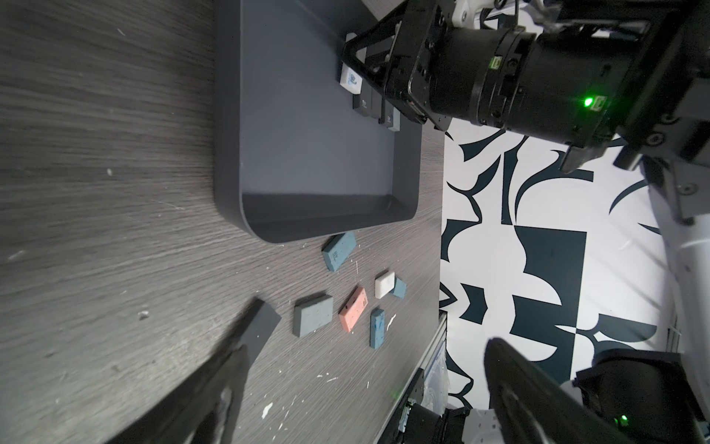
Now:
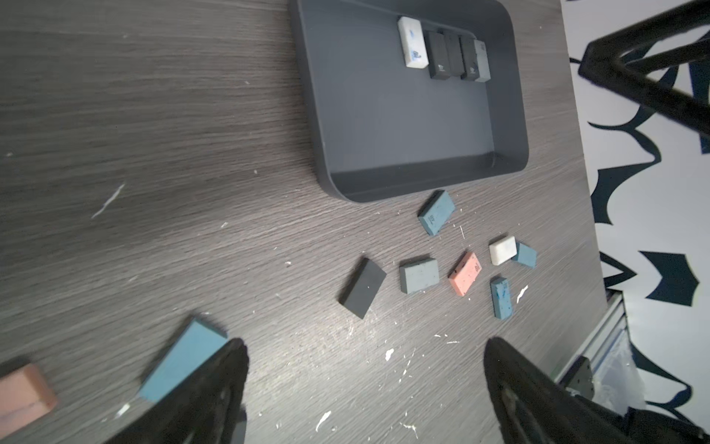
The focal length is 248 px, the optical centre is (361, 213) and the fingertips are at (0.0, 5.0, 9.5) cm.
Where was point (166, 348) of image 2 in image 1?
out of view
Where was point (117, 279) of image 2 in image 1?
out of view
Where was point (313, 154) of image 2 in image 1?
[214, 163]
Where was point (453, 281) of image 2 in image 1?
[343, 317]
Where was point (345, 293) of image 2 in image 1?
[227, 345]
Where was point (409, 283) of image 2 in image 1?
[303, 326]
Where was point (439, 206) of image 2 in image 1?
[343, 242]
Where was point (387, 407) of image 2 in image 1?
out of view
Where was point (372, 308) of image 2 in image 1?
[258, 359]
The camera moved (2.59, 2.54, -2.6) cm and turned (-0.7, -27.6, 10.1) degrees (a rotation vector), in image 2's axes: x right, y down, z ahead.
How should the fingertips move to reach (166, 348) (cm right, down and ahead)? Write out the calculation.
Match in image 1: out of view, so can't triangulate
Depth by eye ~ 15.9 cm
Right of the camera ~ -12.5 cm
Down from the camera ~ 8.1 cm
Offset = (right, down, depth) - fingertips = (-12.5, 8.1, 15.9) - (0.0, 5.0, 9.5) = (-12.5, 3.1, 6.4) cm
Would closing now pinch that exact spot? no
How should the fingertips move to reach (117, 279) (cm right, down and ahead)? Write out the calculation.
Match in image 1: out of view, so can't triangulate
Depth by eye ~ 14.8 cm
Right of the camera ~ -14.6 cm
Down from the camera ~ 3.7 cm
Offset = (right, down, depth) - fingertips = (-14.6, 3.7, 14.8) - (0.0, 5.0, 9.5) = (-14.6, -1.3, 5.3) cm
Would closing now pinch that exact spot? no
